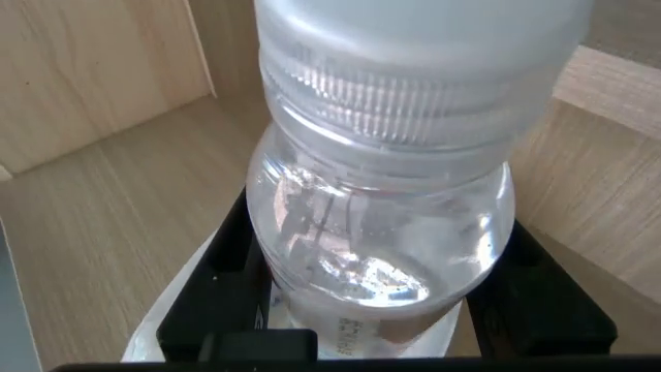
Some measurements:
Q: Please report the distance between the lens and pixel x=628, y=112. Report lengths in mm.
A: Roughly 141 mm.
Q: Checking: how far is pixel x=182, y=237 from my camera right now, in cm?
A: It's about 39.1 cm away.
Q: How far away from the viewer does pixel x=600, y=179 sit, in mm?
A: 316 mm or so.
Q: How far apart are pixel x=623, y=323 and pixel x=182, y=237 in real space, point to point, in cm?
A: I get 46.3 cm.
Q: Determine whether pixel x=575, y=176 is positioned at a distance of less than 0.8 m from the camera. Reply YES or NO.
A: YES.
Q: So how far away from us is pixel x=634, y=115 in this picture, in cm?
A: Roughly 14.0 cm.
